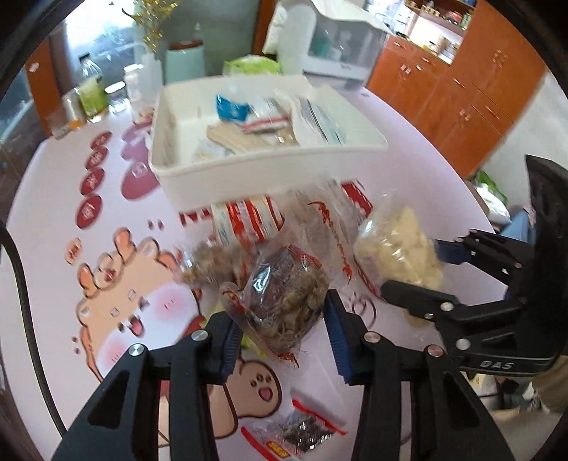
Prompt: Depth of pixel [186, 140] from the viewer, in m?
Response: 0.316

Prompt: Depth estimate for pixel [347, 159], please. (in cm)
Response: 26.4

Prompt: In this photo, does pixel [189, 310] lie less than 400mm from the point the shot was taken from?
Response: Yes.

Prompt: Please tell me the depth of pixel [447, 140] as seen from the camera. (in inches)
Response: 50.7

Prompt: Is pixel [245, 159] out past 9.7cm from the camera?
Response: Yes.

